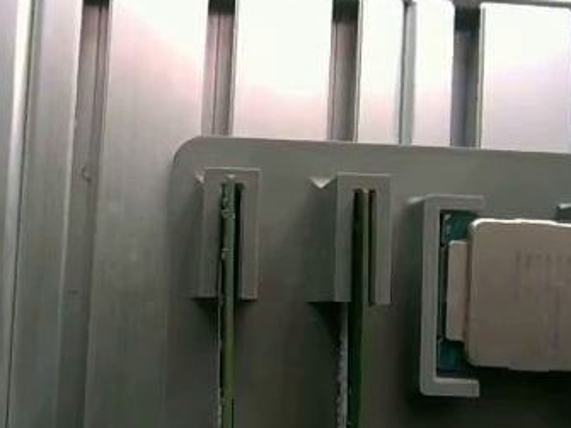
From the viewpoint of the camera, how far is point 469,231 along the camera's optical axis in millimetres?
202

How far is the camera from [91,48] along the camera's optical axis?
215 millimetres

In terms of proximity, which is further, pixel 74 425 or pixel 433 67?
pixel 433 67

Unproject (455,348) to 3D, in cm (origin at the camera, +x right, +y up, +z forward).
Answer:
(4.9, -3.9, 19.9)

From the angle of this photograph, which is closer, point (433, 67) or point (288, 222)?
point (288, 222)

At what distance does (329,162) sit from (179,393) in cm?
8.4

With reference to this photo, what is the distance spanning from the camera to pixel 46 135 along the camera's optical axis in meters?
0.206

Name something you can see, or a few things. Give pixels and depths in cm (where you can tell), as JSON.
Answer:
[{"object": "square silver processor chip", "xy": [530, 292], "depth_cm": 20.1}, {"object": "ram", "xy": [227, 377]}]

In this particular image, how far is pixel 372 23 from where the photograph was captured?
0.749 feet

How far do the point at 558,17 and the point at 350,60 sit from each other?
0.069m

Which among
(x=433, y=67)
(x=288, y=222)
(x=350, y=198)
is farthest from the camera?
(x=433, y=67)

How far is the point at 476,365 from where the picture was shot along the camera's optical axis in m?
0.198

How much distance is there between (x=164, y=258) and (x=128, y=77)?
5.8 cm

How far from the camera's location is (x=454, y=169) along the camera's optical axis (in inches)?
8.61

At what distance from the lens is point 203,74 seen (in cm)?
21.6

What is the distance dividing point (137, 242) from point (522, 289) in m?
0.113

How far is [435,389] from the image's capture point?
0.641 ft

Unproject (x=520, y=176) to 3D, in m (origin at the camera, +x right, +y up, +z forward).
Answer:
(0.072, 0.011, 0.222)
